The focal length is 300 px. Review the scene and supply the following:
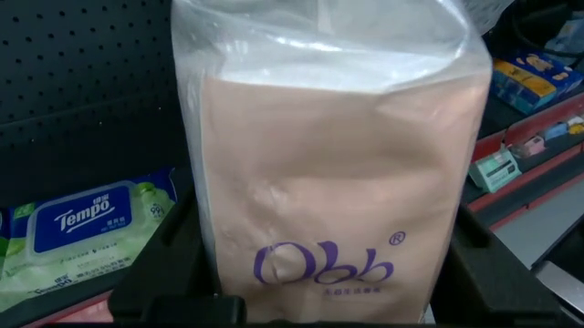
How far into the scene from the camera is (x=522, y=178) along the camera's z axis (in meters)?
1.061

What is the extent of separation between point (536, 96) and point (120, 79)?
0.753 meters

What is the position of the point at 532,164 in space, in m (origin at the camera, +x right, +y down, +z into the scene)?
(0.862, -0.015, 1.073)

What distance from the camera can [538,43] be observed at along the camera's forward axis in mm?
693

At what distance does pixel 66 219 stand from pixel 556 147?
149.9 cm

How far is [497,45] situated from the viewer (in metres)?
0.687

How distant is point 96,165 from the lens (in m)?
0.436

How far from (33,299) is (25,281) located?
3.8 cm

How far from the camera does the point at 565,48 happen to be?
681 millimetres

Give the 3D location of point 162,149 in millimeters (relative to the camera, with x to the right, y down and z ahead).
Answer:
(-196, -29, 461)

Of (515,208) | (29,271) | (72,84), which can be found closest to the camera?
(29,271)

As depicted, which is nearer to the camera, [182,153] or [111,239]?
[111,239]

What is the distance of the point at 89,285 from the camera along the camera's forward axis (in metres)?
0.336

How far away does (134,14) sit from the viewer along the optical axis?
39.5 cm

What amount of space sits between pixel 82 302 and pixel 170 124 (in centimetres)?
27.2

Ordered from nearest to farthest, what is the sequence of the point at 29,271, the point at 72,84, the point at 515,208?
the point at 29,271
the point at 72,84
the point at 515,208

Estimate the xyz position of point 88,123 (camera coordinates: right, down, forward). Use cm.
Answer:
(-31.2, -7.0, 46.4)

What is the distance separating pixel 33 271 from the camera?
306mm

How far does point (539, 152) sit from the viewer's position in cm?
111.2

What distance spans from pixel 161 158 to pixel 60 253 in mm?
179

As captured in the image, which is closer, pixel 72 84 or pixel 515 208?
pixel 72 84
